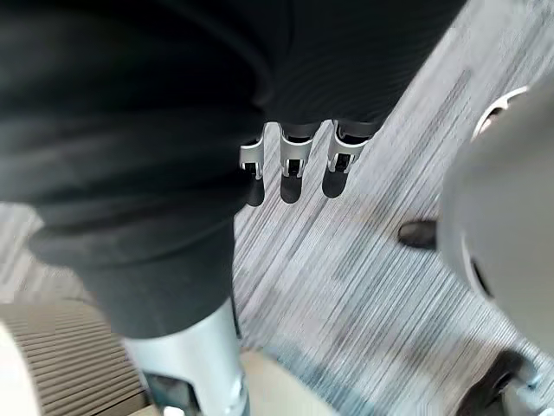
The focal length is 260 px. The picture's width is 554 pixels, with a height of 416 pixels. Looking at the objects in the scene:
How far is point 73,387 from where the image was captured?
21.11 inches

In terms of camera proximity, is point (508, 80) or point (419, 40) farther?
point (508, 80)

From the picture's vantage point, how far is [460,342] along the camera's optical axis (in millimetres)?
508

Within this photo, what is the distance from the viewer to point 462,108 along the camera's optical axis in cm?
52.0

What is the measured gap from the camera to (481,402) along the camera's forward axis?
18.35 inches

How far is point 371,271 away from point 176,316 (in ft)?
1.810

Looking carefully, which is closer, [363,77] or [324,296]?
[363,77]

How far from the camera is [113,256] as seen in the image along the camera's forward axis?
0.175 ft

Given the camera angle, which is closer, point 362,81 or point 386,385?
point 362,81

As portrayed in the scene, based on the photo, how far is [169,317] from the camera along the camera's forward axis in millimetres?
63

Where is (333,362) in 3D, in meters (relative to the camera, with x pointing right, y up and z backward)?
(0.136, -0.311, -0.573)

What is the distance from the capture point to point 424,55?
0.066 metres

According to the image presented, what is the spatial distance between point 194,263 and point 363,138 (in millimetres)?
107

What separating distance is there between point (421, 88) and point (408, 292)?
42.6cm

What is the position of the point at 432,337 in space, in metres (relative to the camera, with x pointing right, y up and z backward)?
(0.320, -0.234, -0.523)

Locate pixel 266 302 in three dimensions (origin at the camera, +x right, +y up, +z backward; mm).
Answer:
(-12, -197, -622)

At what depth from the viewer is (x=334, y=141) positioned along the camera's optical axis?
143 mm

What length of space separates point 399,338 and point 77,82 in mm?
636

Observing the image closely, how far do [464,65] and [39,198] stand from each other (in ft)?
2.347

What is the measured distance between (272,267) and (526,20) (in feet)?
2.373

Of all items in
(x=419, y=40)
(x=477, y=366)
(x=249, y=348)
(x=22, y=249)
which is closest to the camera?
(x=419, y=40)

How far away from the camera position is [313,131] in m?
0.140

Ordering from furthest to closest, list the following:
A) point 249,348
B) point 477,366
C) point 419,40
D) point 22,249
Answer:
point 22,249
point 249,348
point 477,366
point 419,40
